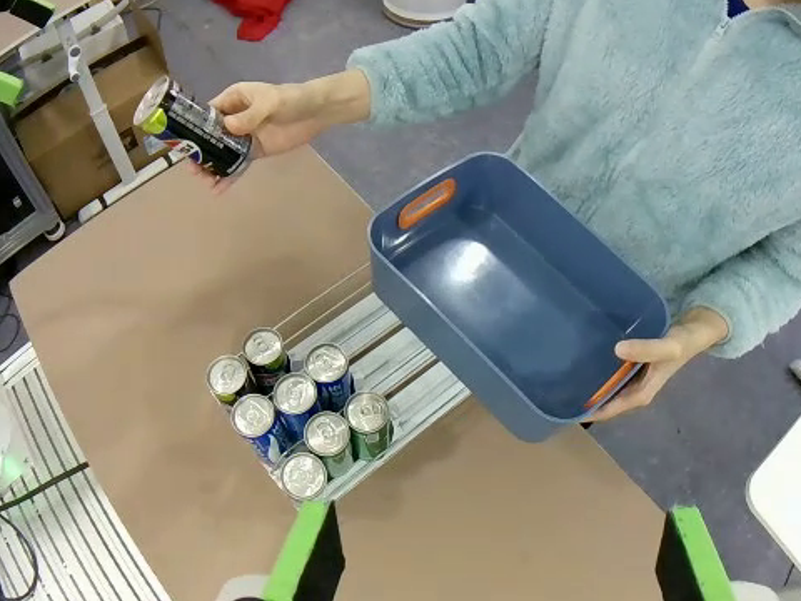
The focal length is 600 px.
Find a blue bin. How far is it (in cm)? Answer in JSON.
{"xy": [496, 277], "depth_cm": 67.1}
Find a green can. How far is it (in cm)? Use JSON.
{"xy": [366, 411], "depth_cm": 67.1}
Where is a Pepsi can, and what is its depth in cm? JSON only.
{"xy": [254, 419], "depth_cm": 64.4}
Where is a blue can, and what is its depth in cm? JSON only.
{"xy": [296, 391], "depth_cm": 66.6}
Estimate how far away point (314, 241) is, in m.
0.919
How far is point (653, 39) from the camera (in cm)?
55.4
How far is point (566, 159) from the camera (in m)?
0.728
